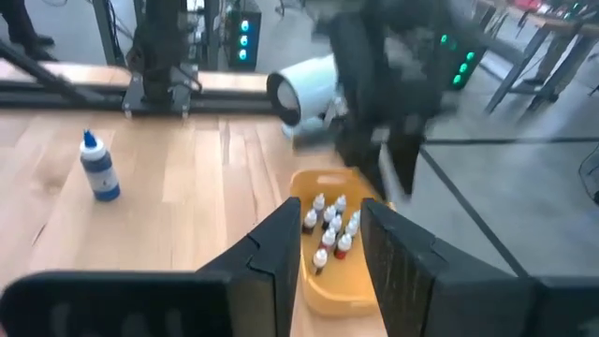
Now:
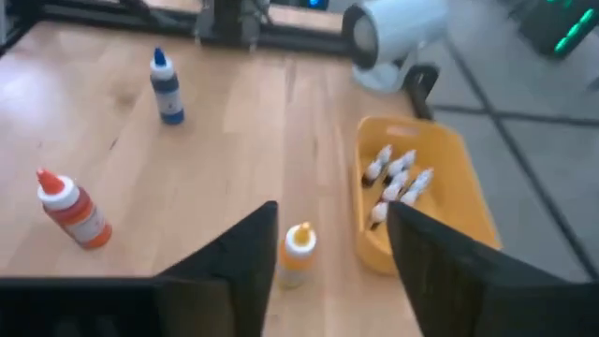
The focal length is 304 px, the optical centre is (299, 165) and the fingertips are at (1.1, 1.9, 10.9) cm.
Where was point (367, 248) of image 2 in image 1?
[312, 295]
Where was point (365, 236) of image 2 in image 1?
[308, 284]
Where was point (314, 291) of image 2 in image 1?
out of view
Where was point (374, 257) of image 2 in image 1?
[319, 303]
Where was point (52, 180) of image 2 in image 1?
out of view
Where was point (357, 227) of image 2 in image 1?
[303, 276]
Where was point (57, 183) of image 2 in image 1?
out of view
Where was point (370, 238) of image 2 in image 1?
[312, 285]
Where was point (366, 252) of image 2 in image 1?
[312, 298]
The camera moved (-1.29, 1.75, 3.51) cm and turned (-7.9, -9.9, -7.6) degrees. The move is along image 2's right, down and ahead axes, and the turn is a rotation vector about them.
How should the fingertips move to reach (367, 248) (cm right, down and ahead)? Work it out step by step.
Same point in image 1: (312, 295)
Lens distortion: small
Corrected for the turn = (312, 295) rotated by (7.9, 9.9, 7.6) degrees = (349, 254)
Disparity in x = 349 - 367 = -18 px
Pixels from centre = 349 - 299 = 50 px
Depth = (focal length * move right - pixels from centre * move ahead) / disparity = (304 * (-1.29) - 50 * 3.51) / (-18) = (-392.16 - 175.5) / (-18) = -567.66 / (-18) = 31.5 cm
Right of the camera = (x - centre x) * depth / focal length = (367 - 299) * 31.5 / 304 = 7.0 cm
Down from the camera = (y - centre y) * depth / focal length = (248 - 165) * 31.5 / 304 = 8.6 cm
From the fingertips = (right, down, depth) - fingertips = (7.0, 8.6, 31.5) - (1.1, 1.9, 10.9) = (5.9, 6.7, 20.6) cm
Is that point where the fingertips would close? no
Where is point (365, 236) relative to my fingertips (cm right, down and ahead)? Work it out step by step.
Same point in image 1: (308, 284)
Lens distortion: small
Corrected for the turn = (308, 284) rotated by (7.9, 9.9, 7.6) degrees = (347, 243)
Disparity in x = 347 - 365 = -18 px
Pixels from centre = 347 - 299 = 48 px
Depth = (focal length * move right - pixels from centre * move ahead) / disparity = (304 * (-1.29) - 48 * 3.51) / (-18) = (-392.16 - 168.48) / (-18) = -560.64 / (-18) = 31.1 cm
Right of the camera = (x - centre x) * depth / focal length = (365 - 299) * 31.1 / 304 = 6.8 cm
Down from the camera = (y - centre y) * depth / focal length = (236 - 165) * 31.1 / 304 = 7.3 cm
From the fingertips = (right, down, depth) - fingertips = (6.8, 7.3, 31.1) - (1.1, 1.9, 10.9) = (5.7, 5.4, 20.2) cm
Is that point where the fingertips would close? no
